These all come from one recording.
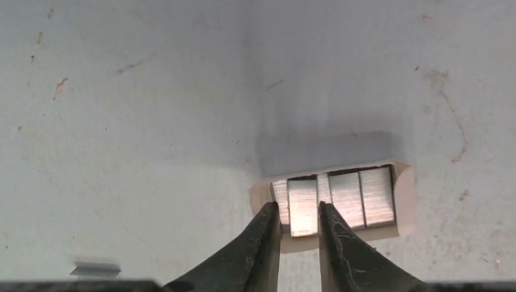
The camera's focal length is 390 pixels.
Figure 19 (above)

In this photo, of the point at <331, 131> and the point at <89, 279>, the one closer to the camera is the point at <331, 131>.
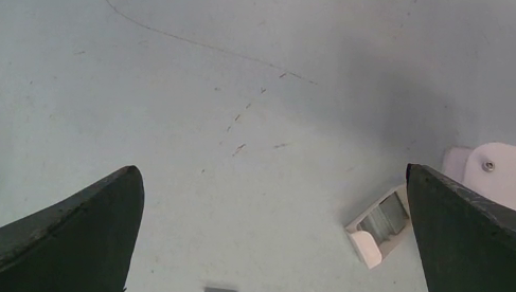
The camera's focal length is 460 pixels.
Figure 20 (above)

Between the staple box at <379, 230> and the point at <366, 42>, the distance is 143 mm.
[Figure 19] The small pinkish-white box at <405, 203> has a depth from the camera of 154 mm.
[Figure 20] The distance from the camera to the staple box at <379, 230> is 331 mm.
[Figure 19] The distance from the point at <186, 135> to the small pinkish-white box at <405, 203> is 95 mm.
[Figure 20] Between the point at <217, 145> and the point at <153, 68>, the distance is 59 mm.
